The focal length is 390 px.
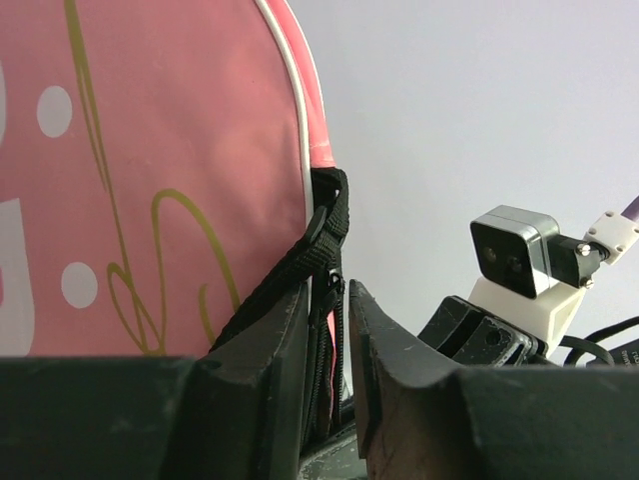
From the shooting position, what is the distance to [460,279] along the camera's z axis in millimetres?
676

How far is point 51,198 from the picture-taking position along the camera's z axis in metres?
0.182

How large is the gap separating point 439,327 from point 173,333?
0.138 metres

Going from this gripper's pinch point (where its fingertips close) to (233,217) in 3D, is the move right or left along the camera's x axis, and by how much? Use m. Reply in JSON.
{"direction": "left", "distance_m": 0.037}

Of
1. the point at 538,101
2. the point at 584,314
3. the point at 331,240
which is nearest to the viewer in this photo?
the point at 331,240

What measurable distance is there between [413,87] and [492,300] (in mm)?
435

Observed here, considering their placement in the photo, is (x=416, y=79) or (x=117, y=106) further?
(x=416, y=79)

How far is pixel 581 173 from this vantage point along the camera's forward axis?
552mm

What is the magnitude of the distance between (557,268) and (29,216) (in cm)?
26.2

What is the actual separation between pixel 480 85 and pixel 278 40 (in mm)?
494

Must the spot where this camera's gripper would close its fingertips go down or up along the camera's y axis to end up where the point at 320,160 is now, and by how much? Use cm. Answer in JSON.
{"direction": "up", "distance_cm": 4.8}

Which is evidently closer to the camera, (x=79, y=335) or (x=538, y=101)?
(x=79, y=335)

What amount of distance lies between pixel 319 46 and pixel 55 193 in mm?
491

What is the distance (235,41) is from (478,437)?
0.151 m

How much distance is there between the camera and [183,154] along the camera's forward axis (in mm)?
155

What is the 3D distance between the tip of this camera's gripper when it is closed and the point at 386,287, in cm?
58.8

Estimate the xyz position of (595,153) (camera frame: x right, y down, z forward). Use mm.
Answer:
(377, -121, 537)

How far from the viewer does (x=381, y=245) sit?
689 millimetres

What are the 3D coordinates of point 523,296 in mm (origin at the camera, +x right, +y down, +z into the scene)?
(106, 30, 207)

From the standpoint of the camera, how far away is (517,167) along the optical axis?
0.575 m

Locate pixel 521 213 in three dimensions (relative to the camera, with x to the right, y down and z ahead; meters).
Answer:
(0.105, -0.015, 0.208)

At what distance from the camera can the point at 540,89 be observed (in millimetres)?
527

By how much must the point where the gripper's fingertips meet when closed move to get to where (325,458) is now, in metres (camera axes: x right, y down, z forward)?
(0.000, 0.076, 0.021)

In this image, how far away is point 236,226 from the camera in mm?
152

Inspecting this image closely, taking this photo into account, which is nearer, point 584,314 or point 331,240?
point 331,240

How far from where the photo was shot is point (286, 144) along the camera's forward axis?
0.144 meters

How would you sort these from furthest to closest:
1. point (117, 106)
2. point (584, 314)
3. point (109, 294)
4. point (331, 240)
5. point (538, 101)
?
point (584, 314) → point (538, 101) → point (109, 294) → point (117, 106) → point (331, 240)
